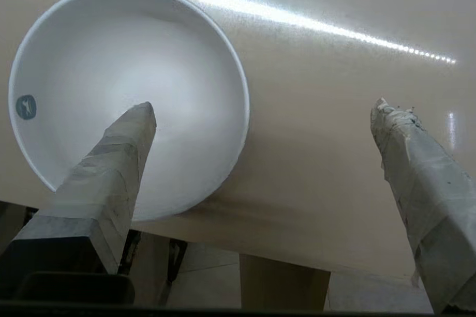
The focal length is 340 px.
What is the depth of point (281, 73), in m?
0.220
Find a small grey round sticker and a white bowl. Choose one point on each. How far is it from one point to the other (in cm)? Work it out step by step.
Small grey round sticker: at (25, 106), depth ≈ 16.5 cm
White bowl: at (124, 47), depth ≈ 19.9 cm
Gap in the image plane ≈ 5.4 cm
Depth gap = 19.9 − 16.5 = 3.4 cm
Straight-line distance = √(gap in the image plane² + depth gap²) = √(5.4² + 3.4²) = 6.4 cm
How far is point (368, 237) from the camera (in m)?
0.250
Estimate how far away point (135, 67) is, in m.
0.210
